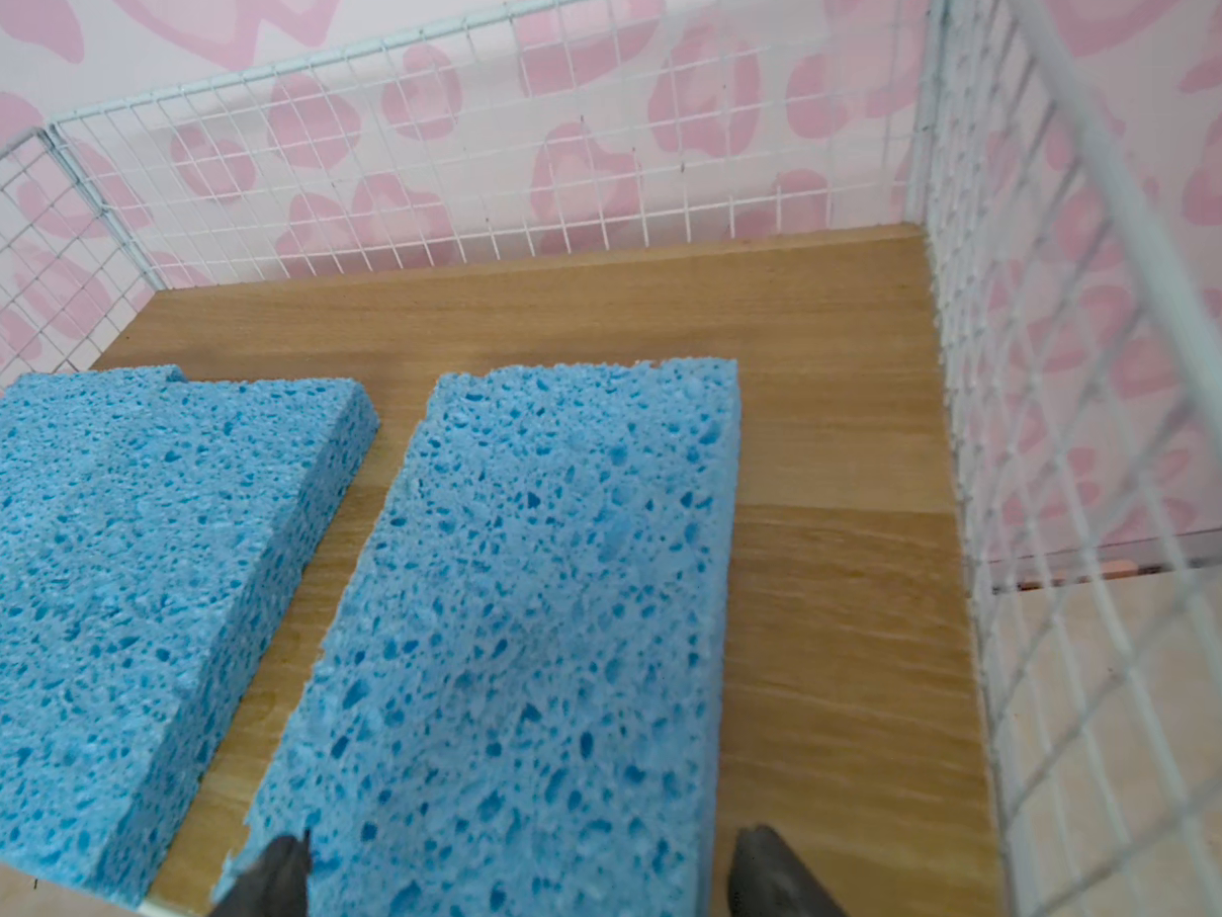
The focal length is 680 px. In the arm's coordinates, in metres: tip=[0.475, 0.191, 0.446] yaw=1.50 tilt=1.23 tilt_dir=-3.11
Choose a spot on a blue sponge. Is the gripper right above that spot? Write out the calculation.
Blue sponge: pixel (494, 767)
Spot straight below the gripper: (523, 882)
Error right in the picture ~ -0.005 m
Error up in the picture ~ 0.017 m
Picture right, in the arm's axes = (cos(yaw), sin(yaw)) = (cos(1.50), sin(1.50)) = (0.071, 0.997)
Picture up, in the arm's axes = (-sin(yaw), cos(yaw)) = (-0.997, 0.071)
Move = error right * picture right + error up * picture up = -0.005 * (0.071, 0.997) + 0.017 * (-0.997, 0.071) = (-0.017, -0.004) m
New position = tip + move = (0.475, 0.191) + (-0.017, -0.004) = (0.458, 0.187) m
Distance to move = sqrt((-0.017)**2 + (-0.004)**2) = 0.017 m
Lined up (within 0.02 m)? 0.017 < 0.02, so yes
